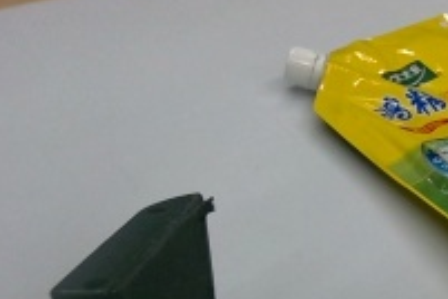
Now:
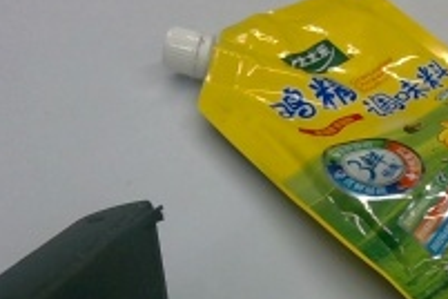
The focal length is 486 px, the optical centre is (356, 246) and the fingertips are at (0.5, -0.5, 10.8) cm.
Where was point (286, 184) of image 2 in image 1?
[390, 168]
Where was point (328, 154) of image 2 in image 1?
[426, 145]
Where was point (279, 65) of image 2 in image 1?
[379, 80]
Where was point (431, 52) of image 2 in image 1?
out of view
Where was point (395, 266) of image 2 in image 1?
out of view
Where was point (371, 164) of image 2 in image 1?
out of view
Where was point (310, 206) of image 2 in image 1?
[412, 185]
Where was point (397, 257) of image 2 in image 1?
out of view
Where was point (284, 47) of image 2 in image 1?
[382, 66]
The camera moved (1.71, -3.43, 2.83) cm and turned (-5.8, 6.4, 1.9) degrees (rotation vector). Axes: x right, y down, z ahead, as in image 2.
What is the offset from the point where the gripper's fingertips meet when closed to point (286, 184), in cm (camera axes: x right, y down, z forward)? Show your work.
In image 1: (390, 168)
Lens distortion: small
With the camera's turn undone = (390, 168) rotated by (5.8, -6.4, -1.9) degrees = (332, 116)
Shift in y = 116 − 184 = -68 px
Pixels from centre = 116 − 246 = -130 px
Depth = (focal length × move down − pixels from centre × move ahead) ÷ shift = (486 × (-3.43) − (-130) × 2.83) ÷ (-68) = (-1666.98 − (-367.9)) ÷ (-68) = -1299.08 ÷ (-68) = 19.1 cm
Right of the camera = (x − centre x) × depth ÷ focal length = (286 − 356) × 19.1 ÷ 486 = -2.8 cm
Down from the camera = (y − centre y) × depth ÷ focal length = (184 − 246) × 19.1 ÷ 486 = -2.4 cm
From the fingertips = (right, down, depth) − fingertips = (-2.8, -2.4, 19.1) − (0.5, -0.5, 10.8) = (-3.3, -1.9, 8.3) cm
Between the fingers? no
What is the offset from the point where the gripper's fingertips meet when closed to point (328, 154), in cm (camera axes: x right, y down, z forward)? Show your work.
In image 1: (426, 145)
Lens distortion: small
With the camera's turn undone = (426, 145) rotated by (5.8, -6.4, -1.9) degrees = (368, 92)
Shift in y = 92 − 154 = -62 px
Pixels from centre = 92 − 246 = -154 px
Depth = (focal length × move down − pixels from centre × move ahead) ÷ shift = (486 × (-3.43) − (-154) × 2.83) ÷ (-62) = (-1666.98 − (-435.82)) ÷ (-62) = -1231.16 ÷ (-62) = 19.9 cm
Right of the camera = (x − centre x) × depth ÷ focal length = (328 − 356) × 19.9 ÷ 486 = -1.1 cm
Down from the camera = (y − centre y) × depth ÷ focal length = (154 − 246) × 19.9 ÷ 486 = -3.8 cm
From the fingertips = (right, down, depth) − fingertips = (-1.1, -3.8, 19.9) − (0.5, -0.5, 10.8) = (-1.6, -3.3, 9.1) cm
Between the fingers? no
